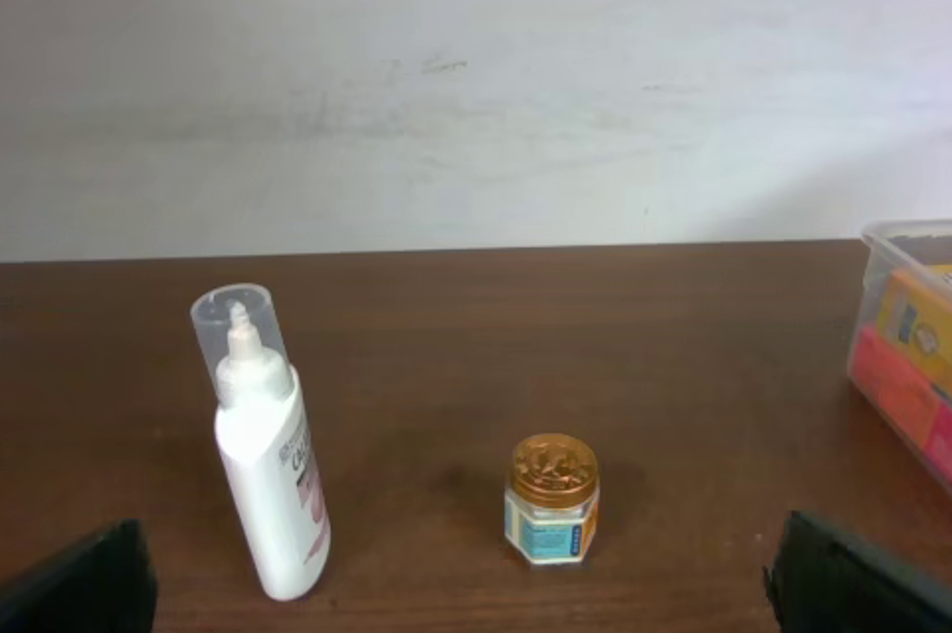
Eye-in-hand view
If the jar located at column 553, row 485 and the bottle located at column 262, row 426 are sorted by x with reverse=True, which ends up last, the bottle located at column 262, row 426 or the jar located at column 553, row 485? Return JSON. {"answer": "the bottle"}
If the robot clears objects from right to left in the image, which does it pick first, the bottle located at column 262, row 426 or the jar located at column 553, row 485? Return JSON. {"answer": "the jar"}
